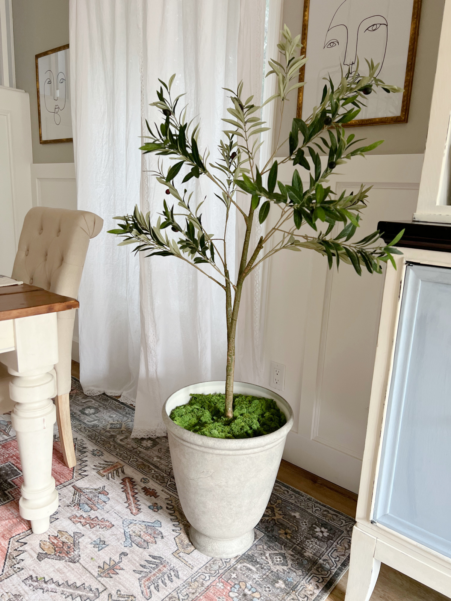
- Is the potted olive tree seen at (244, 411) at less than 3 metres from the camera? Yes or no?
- Yes
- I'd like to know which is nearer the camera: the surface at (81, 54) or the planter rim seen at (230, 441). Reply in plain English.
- The planter rim seen at (230, 441) is nearer the lens.
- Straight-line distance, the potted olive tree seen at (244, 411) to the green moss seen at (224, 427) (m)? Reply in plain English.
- Around 0.12 metres, point to point.
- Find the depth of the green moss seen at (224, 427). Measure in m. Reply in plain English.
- Depth: 1.94 metres.
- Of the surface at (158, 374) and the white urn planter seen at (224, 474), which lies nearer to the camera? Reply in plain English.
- The white urn planter seen at (224, 474) sits closer.
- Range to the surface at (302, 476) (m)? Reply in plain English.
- Roughly 2.53 metres.
